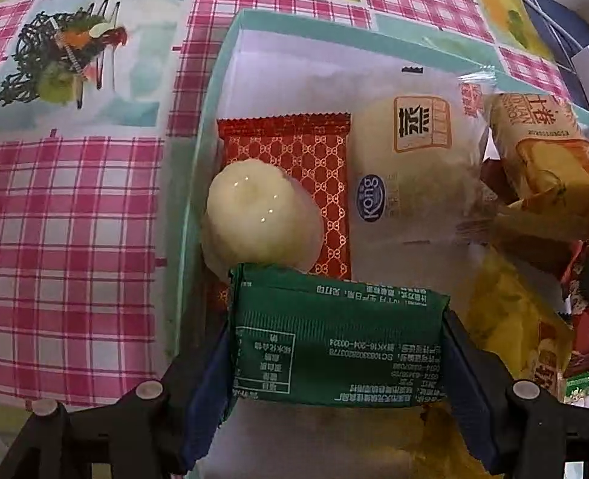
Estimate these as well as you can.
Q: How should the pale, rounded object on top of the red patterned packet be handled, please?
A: Gently, without squeezing it hard
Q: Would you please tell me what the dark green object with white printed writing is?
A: It appears to be a sealed packet, probably holding a snack.
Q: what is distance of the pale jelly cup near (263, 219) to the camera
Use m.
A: about 0.112 metres
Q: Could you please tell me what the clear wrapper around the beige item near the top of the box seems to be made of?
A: Thin clear plastic
